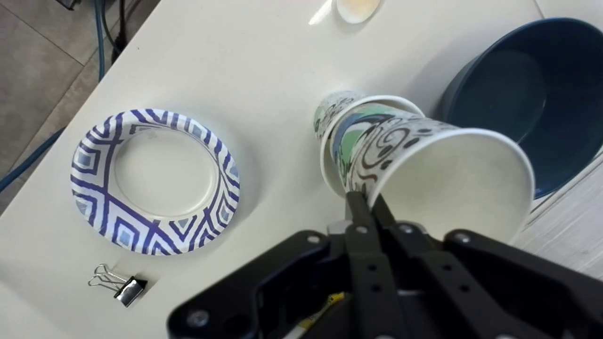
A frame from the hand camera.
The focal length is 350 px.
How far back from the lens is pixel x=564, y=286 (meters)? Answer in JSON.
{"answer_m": 0.095}
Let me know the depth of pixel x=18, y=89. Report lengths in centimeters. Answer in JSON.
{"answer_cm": 107.3}
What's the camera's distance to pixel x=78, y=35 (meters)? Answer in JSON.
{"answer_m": 1.042}
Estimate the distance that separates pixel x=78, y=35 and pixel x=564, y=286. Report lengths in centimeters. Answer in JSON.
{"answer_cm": 128.7}
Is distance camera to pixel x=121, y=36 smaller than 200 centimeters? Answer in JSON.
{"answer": true}
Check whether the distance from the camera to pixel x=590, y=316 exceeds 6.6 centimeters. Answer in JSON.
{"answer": true}
